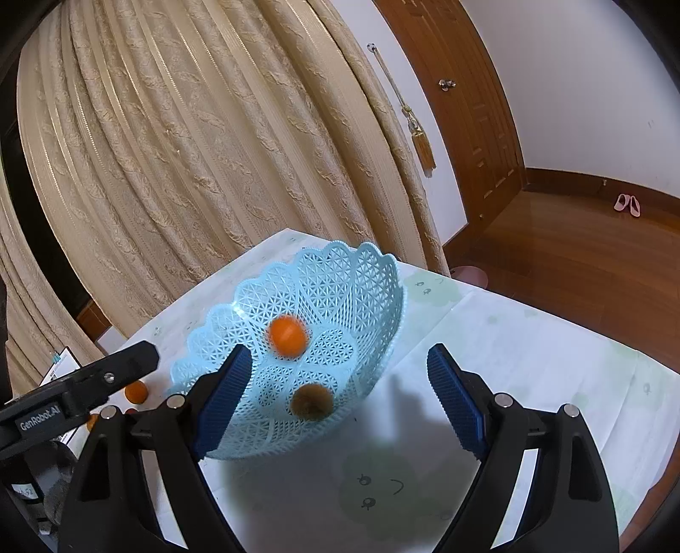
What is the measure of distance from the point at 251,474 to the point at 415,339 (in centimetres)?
15.9

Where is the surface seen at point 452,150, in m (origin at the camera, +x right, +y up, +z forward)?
(0.627, 0.693, 1.199)

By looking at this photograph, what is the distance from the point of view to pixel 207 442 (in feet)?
0.209

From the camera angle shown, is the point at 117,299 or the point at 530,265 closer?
the point at 117,299

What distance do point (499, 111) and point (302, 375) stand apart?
6.989ft

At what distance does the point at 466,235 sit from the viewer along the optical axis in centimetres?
141.1

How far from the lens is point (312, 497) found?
4.50 inches

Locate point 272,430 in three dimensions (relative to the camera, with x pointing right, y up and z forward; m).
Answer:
(-0.047, -0.110, 0.162)

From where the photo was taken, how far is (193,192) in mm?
661

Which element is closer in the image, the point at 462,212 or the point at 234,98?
the point at 234,98

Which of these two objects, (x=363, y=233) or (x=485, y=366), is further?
(x=363, y=233)

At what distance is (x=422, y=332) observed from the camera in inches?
7.41

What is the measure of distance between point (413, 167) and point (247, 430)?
3.094 feet

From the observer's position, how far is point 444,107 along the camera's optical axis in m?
1.103

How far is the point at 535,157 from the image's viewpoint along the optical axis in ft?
4.921

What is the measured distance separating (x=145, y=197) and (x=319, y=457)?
2.333 feet

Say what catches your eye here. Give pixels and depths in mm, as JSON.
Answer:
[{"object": "brown fruit", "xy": [311, 402], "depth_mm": 166}]

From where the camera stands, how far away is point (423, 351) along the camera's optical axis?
174mm
